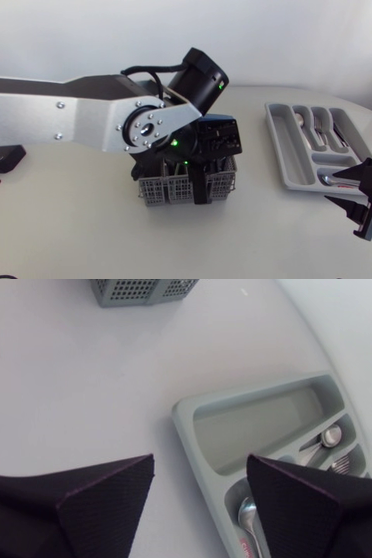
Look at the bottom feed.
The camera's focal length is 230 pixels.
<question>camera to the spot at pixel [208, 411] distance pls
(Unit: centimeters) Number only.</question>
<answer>25</answer>
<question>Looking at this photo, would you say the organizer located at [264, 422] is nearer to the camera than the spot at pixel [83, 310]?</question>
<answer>No</answer>
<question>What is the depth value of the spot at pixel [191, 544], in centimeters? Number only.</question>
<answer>20</answer>
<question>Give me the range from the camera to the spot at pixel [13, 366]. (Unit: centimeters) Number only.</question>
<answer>17</answer>
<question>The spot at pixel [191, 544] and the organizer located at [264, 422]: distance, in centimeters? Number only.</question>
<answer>19</answer>
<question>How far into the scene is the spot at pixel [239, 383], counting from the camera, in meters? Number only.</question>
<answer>0.31</answer>
